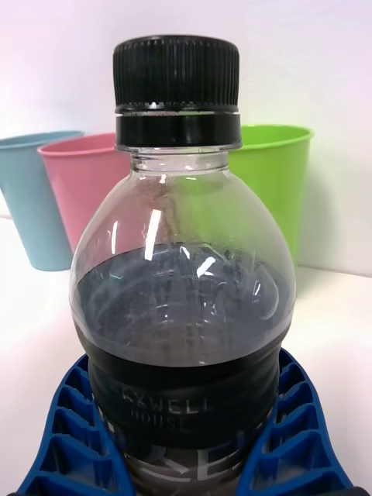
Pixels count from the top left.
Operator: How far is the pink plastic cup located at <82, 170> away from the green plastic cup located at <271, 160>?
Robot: 0.207 m
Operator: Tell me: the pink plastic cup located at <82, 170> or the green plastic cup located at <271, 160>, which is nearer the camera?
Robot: the green plastic cup
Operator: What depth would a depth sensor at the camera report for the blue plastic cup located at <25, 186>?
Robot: 0.473 m
